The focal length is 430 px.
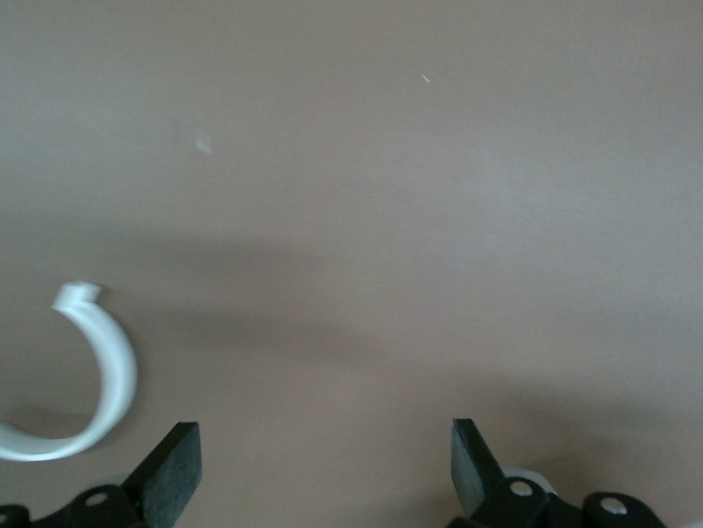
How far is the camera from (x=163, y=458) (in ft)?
0.40

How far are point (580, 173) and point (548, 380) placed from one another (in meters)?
0.20

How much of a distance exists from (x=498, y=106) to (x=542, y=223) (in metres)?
0.12

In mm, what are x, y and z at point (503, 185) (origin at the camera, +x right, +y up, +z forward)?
(139, 78, 397)

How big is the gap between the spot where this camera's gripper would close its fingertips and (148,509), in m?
0.07

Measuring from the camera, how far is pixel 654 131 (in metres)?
0.39

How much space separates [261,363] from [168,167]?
0.668 ft

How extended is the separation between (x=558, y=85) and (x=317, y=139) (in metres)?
0.23

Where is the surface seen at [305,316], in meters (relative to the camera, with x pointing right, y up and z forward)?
(-0.047, -0.046, 0.410)

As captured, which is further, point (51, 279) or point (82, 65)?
point (51, 279)

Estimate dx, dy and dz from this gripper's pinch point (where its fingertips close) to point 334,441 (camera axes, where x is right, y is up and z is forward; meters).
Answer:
(-0.010, -0.111, 0.262)

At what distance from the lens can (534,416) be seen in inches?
16.80

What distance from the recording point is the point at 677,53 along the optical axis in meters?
0.38

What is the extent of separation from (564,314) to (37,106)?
0.53 m

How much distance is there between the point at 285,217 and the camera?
0.40 metres

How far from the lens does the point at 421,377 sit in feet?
1.38

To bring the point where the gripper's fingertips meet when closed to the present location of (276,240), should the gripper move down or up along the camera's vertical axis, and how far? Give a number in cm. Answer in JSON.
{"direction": "up", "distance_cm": 8.9}

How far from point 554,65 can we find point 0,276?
1.810 ft

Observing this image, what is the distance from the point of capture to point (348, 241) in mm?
402

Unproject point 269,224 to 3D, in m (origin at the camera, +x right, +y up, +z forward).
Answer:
(-0.080, 0.041, 0.398)

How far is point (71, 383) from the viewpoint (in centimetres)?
41.4

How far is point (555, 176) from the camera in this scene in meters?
0.40

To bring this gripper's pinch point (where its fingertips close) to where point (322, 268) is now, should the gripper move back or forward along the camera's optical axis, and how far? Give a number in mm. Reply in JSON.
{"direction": "forward", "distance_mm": 240}

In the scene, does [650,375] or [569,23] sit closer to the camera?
[569,23]
